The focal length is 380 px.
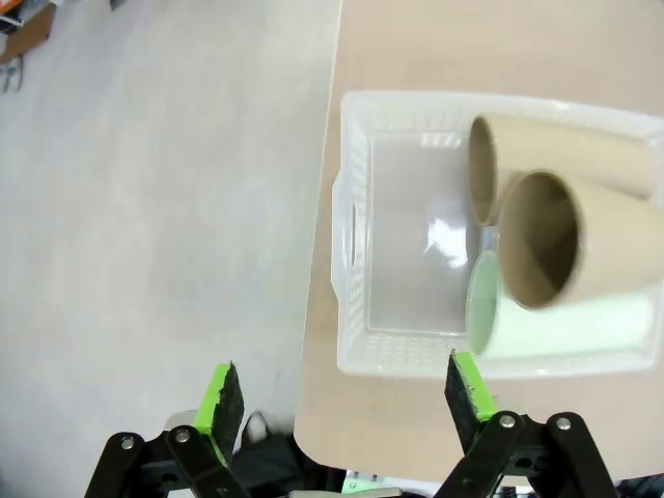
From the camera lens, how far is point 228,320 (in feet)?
4.56

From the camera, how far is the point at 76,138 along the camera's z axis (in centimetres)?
150.4

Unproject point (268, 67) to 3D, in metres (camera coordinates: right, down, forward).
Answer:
(-0.240, -0.704, 1.291)

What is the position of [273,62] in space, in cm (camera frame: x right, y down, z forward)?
(-22.0, -72.3, 128.6)

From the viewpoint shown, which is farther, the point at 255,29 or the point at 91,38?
the point at 91,38

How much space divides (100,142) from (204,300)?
2.999 feet

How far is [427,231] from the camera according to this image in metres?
0.34

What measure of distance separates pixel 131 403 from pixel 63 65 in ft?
6.03

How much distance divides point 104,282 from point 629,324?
5.907ft

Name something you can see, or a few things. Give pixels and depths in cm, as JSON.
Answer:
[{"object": "mint cup", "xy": [560, 323], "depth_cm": 23.6}]

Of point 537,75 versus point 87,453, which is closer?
point 537,75

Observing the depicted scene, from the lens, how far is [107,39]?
1.44 metres

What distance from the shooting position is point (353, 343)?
1.065 ft

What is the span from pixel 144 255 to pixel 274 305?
0.61 m

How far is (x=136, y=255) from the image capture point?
145.5 centimetres

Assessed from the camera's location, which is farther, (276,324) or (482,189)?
(276,324)

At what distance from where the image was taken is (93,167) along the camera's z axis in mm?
1483

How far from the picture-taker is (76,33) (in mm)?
1492
